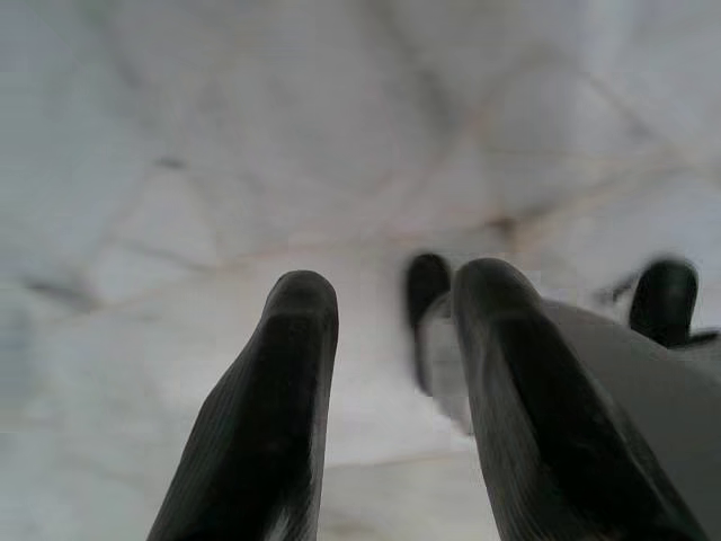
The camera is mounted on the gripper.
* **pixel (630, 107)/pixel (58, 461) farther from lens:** Pixel (58, 461).
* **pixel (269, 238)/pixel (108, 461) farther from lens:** Pixel (108, 461).
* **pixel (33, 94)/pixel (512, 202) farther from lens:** Pixel (33, 94).
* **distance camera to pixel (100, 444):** 29.3 inches.
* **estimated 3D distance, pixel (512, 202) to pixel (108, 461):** 29.5 inches.
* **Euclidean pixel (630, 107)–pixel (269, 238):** 20.1 inches.
